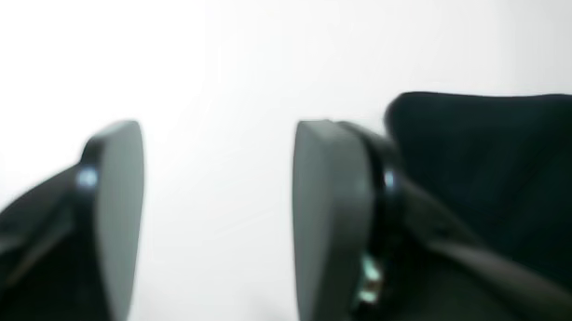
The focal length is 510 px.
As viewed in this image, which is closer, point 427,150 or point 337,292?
point 337,292

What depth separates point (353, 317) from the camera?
0.316 ft

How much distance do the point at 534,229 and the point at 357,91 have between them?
0.291ft

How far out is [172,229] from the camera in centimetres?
18.5

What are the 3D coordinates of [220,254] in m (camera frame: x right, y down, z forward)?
(-0.025, 0.036, 0.188)

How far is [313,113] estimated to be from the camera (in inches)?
8.40

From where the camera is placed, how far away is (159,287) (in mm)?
179

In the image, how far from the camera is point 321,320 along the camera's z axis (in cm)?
9.5

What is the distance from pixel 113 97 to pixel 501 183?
0.159m

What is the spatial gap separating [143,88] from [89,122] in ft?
0.081

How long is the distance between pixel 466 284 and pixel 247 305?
0.126 metres

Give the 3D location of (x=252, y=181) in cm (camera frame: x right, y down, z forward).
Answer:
(-1.4, 0.9, 19.9)

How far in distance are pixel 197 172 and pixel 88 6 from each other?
0.080m

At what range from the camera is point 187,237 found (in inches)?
7.33

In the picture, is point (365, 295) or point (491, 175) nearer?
point (365, 295)

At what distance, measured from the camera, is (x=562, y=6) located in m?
0.267

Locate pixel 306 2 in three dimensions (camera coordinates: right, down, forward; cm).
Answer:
(0.8, -6.8, 22.5)

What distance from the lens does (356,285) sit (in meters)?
0.091

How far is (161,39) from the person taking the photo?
0.201 m

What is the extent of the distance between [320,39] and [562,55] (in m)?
0.122
